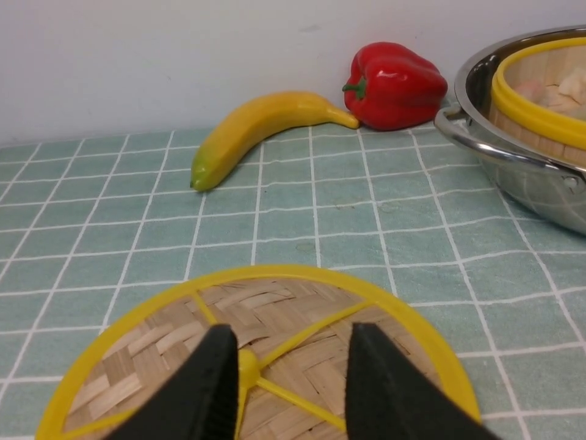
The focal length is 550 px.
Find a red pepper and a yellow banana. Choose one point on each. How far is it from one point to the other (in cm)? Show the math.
Red pepper: pixel (396, 84), depth ≈ 49.4 cm
Yellow banana: pixel (276, 112), depth ≈ 53.1 cm
Offset across the image ≈ 10.9 cm
Depth offset = 53.1 - 49.4 = 3.7 cm
Straight-line distance = √(offset across the image² + depth offset²) = √(10.9² + 3.7²) = 11.5 cm
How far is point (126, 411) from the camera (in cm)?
27.1
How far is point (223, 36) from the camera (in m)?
0.529
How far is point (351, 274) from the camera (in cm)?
37.4
